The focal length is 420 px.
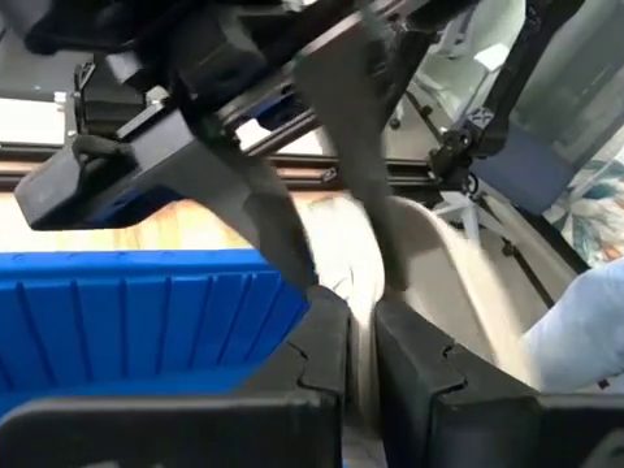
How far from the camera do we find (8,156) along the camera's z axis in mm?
552

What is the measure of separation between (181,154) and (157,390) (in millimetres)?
357

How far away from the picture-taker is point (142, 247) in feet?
1.80

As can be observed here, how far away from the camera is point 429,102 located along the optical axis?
2705mm

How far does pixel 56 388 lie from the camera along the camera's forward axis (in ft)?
1.31

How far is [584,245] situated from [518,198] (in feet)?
2.23

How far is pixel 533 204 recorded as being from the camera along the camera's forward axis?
1.68 metres

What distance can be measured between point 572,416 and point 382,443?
0.06m

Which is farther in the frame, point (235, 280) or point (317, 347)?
point (235, 280)

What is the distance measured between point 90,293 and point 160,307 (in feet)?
0.18

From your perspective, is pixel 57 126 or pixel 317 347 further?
pixel 57 126

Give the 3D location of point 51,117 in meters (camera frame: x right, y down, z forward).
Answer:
(-0.374, -0.167, 0.614)

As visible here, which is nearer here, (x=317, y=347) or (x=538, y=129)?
(x=317, y=347)

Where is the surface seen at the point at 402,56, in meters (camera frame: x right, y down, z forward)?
(0.121, -0.238, 0.561)

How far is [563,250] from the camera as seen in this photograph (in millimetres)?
2113

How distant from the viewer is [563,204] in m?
2.09

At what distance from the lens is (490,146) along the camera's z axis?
76.7 centimetres
